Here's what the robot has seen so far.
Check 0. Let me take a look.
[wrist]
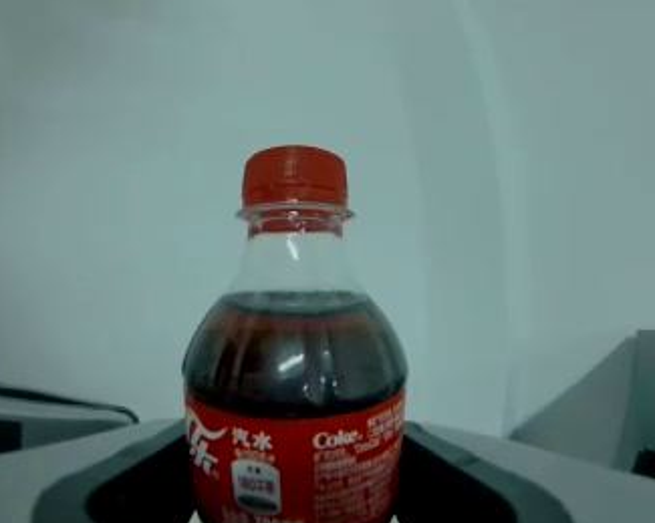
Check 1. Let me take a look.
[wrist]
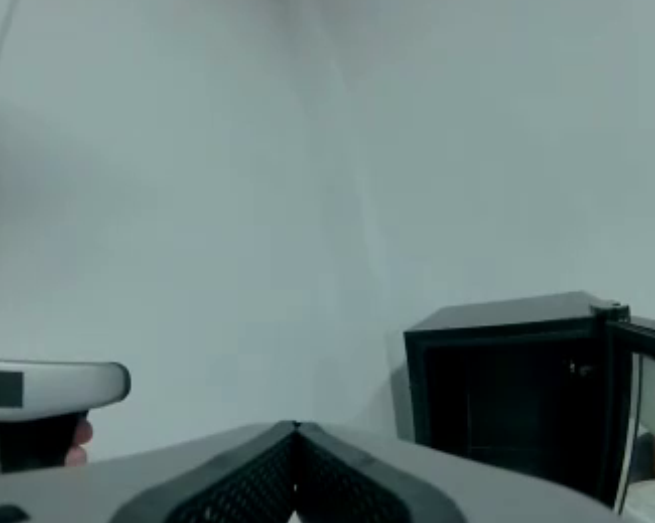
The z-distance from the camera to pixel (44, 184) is 39 centimetres.
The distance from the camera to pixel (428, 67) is 86 centimetres.
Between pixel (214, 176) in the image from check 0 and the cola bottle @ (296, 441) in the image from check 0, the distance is 32 centimetres.
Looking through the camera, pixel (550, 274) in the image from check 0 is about 42 centimetres away.
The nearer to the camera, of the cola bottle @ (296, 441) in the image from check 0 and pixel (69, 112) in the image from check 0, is the cola bottle @ (296, 441) in the image from check 0.
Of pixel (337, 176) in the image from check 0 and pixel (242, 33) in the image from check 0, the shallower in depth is pixel (337, 176) in the image from check 0.
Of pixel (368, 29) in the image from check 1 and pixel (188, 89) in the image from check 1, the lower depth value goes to pixel (188, 89) in the image from check 1.
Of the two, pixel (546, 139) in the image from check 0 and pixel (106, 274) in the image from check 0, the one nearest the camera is pixel (106, 274) in the image from check 0.
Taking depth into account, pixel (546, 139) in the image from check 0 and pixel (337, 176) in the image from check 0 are 49 centimetres apart.
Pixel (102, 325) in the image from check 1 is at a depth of 43 centimetres.
